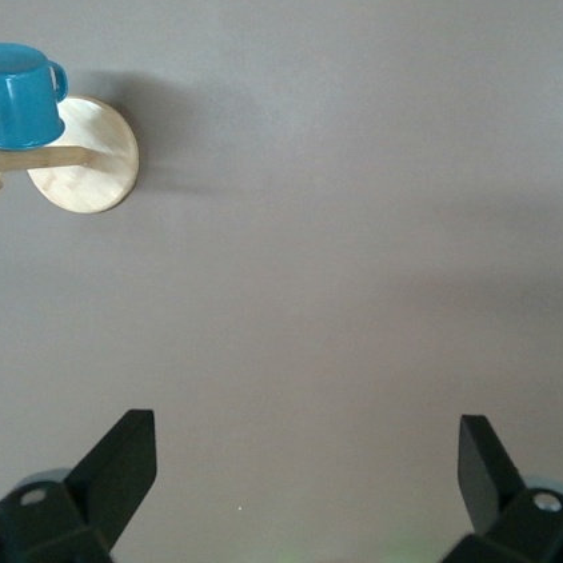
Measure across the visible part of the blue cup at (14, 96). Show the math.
Physical size ≈ 9.0 cm
Endpoints: (14, 44), (14, 148)
Apparent size = 148 − 44 = 104 px
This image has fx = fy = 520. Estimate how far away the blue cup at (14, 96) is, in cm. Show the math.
Distance from the camera = focal length × physical size / apparent size = 520 × 9.0 / 104 = 45.0 cm
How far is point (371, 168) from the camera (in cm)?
57.4
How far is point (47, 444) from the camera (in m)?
0.672
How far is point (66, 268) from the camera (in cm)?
62.1
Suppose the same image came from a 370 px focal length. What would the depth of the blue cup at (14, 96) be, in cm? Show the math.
Distance from the camera = focal length × physical size / apparent size = 370 × 9.0 / 104 = 32.0 cm
